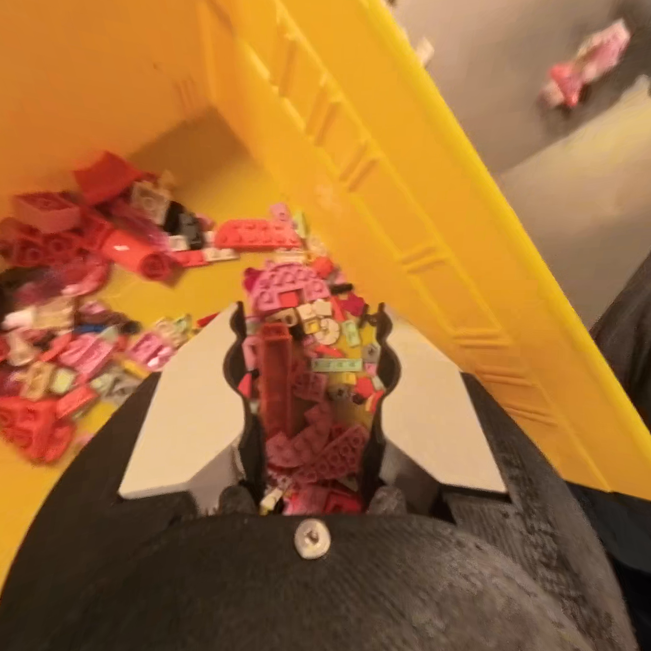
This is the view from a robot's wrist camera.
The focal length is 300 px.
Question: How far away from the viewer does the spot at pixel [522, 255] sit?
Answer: 101 millimetres

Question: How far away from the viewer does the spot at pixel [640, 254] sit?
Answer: 274 millimetres

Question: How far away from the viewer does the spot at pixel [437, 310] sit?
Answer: 148 millimetres

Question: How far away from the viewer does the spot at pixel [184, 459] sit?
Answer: 64 millimetres

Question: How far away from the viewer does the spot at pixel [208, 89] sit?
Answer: 157 millimetres

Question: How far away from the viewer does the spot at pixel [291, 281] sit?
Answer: 171 millimetres

